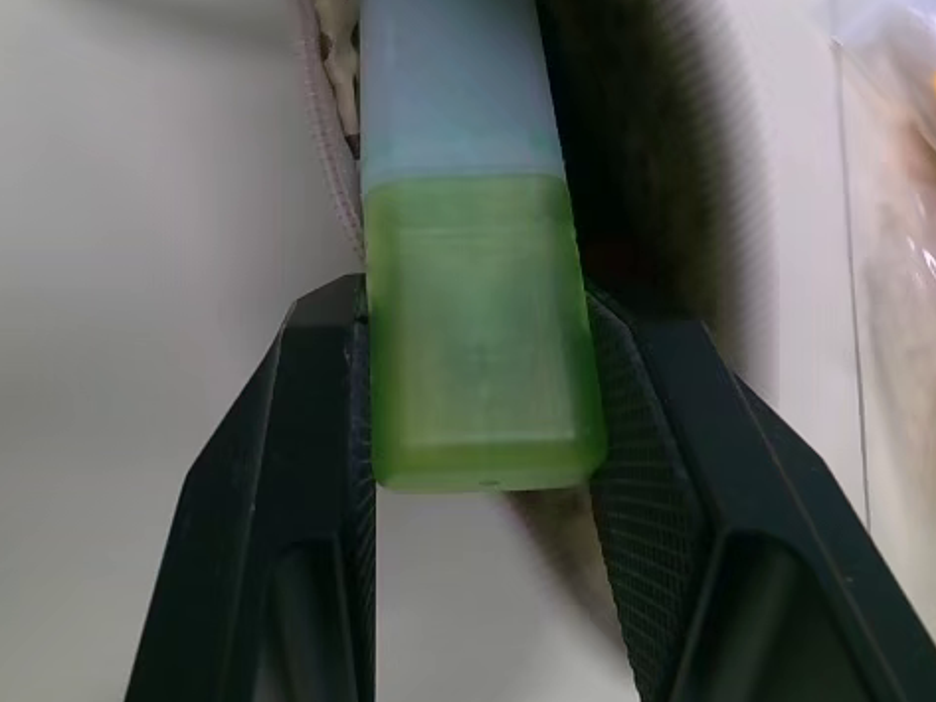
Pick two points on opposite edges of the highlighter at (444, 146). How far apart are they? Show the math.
Actual size ≈ 2.4 cm
Edges: (361, 150), (559, 141)
Size in the image = √((559 - 361)² + (150 - 141)²) = 198 px
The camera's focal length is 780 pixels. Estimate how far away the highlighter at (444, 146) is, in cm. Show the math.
Distance from the camera = focal length × actual size / size in the image = 780 × 2.4 / 198 = 9.5 cm
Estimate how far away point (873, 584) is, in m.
0.056
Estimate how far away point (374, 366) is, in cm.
8.2
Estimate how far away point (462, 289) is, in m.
0.084
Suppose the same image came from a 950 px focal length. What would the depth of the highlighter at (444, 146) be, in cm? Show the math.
Distance from the camera = focal length × actual size / size in the image = 950 × 2.4 / 198 = 11.5 cm
